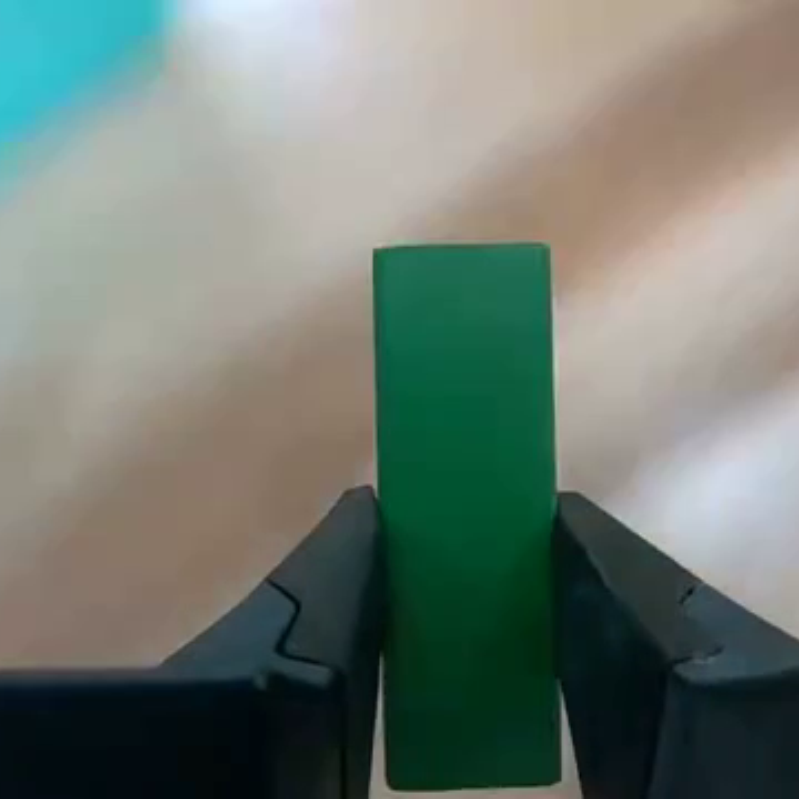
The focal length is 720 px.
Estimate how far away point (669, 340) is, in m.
0.170
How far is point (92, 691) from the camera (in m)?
0.035
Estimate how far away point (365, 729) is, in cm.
8.0
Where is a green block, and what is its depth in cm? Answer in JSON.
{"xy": [462, 291], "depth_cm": 9.8}
